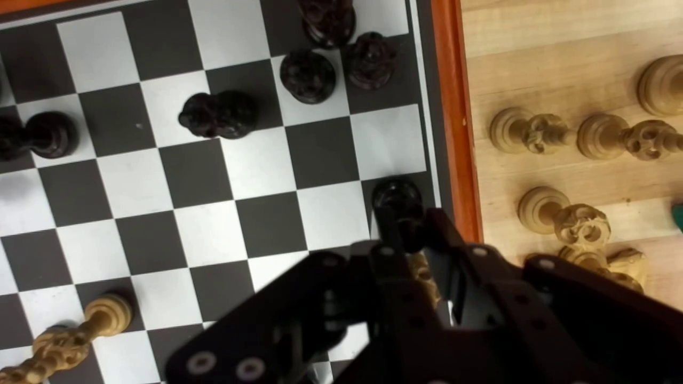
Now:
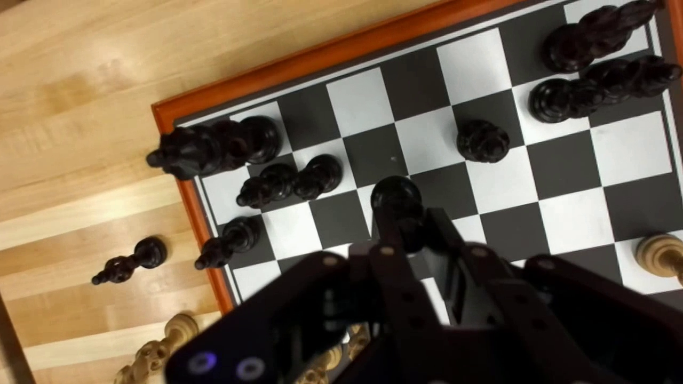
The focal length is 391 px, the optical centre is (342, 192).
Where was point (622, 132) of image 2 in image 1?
[381, 123]
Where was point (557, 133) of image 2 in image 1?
[317, 116]
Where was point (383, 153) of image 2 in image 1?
[127, 118]
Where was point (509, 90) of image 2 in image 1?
[267, 61]
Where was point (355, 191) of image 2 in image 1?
[94, 160]
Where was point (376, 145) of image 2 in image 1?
[118, 107]
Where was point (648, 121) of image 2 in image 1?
[405, 113]
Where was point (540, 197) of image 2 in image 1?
[298, 186]
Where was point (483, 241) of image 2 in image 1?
[239, 231]
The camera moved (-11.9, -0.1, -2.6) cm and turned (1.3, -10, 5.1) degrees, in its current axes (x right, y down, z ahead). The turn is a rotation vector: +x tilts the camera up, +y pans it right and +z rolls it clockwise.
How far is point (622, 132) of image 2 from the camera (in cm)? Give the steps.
Same point in image 1: (381, 123)
Lens distortion: small
Without the rotation = (381, 123) rotated by (-1.3, 10, -5.1) degrees = (445, 124)
Parallax in x = 445 - 622 = -177 px
Pixels from centre = 445 - 342 = 103 px
Depth = (focal length × move right - pixels from centre × move ahead) / parallax = (391 × (-11.9) - 103 × (-2.6)) / (-177) = (-4652.9 - (-267.8)) / (-177) = -4385.1 / (-177) = 24.8 cm
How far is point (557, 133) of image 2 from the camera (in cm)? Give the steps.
Same point in image 1: (317, 116)
Lens distortion: small
Without the rotation = (317, 116) rotated by (-1.3, 10, -5.1) degrees = (379, 124)
Parallax in x = 379 - 557 = -178 px
Pixels from centre = 379 - 342 = 37 px
Depth = (focal length × move right - pixels from centre × move ahead) / parallax = (391 × (-11.9) - 37 × (-2.6)) / (-178) = (-4652.9 - (-96.2)) / (-178) = -4556.7 / (-178) = 25.6 cm
